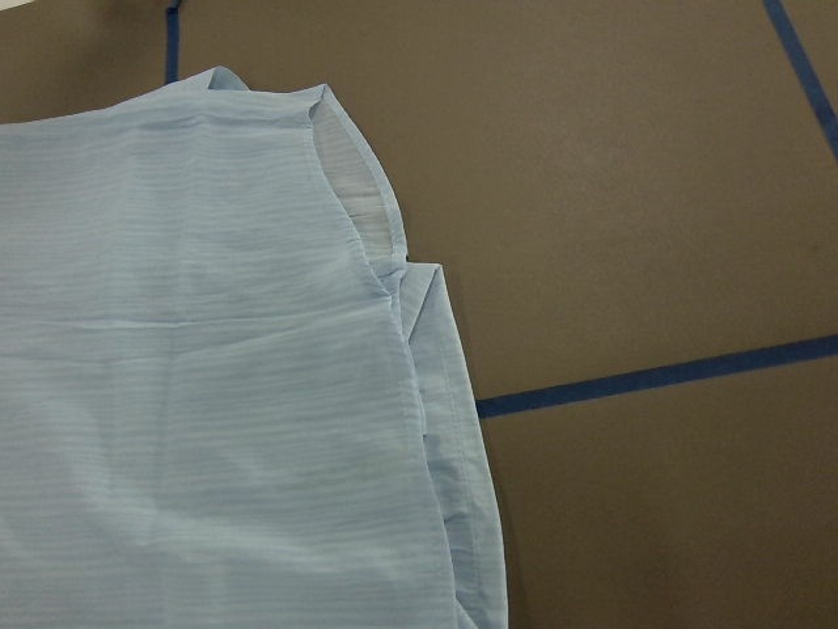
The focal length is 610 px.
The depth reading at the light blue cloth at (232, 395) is 13in.
